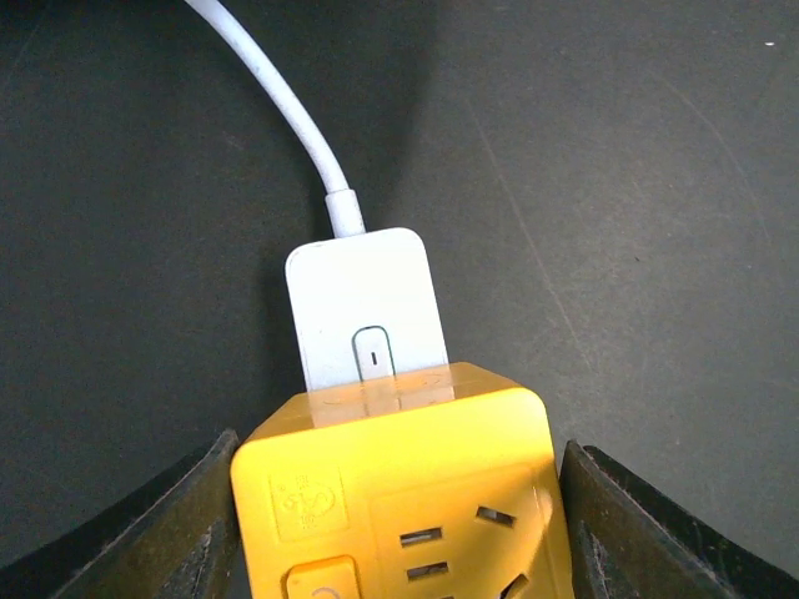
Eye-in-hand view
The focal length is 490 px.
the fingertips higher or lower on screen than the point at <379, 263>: lower
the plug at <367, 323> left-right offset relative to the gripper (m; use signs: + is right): -0.011
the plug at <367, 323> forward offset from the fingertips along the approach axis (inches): 2.2
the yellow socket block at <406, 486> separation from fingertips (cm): 0.8
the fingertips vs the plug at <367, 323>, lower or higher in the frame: lower
